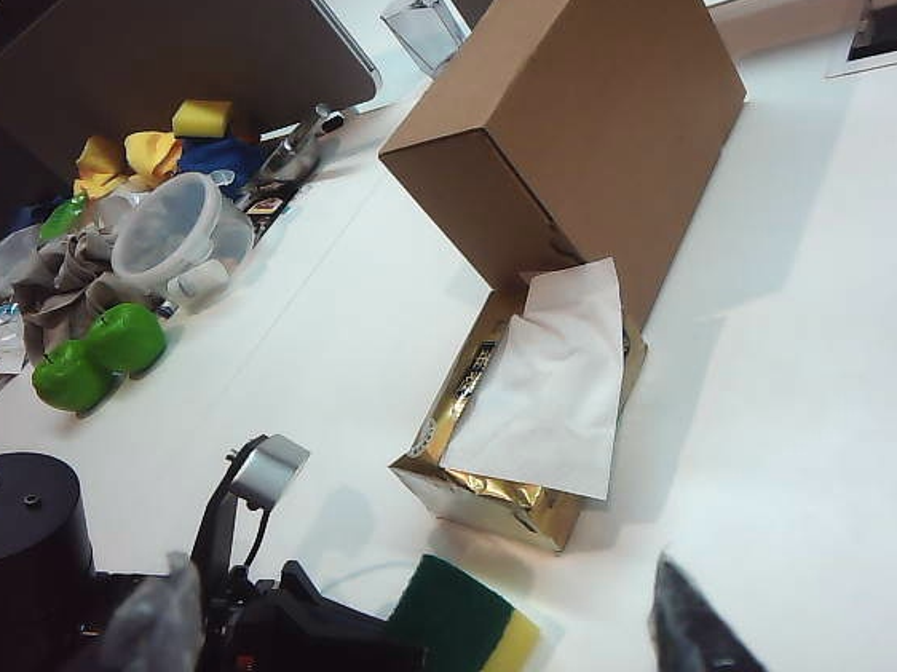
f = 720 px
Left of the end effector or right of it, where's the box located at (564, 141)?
Right.
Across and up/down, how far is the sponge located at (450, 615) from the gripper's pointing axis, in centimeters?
Left by 1.7 cm, down by 23.9 cm.
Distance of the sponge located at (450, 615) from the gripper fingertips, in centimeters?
Roughly 28.6 cm.
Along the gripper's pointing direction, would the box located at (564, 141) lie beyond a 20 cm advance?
Yes.
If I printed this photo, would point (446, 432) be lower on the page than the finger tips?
No.
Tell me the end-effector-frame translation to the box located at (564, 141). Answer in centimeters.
Right by 3.9 cm, down by 5.8 cm, forward by 31.8 cm.
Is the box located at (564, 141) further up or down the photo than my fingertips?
Up.
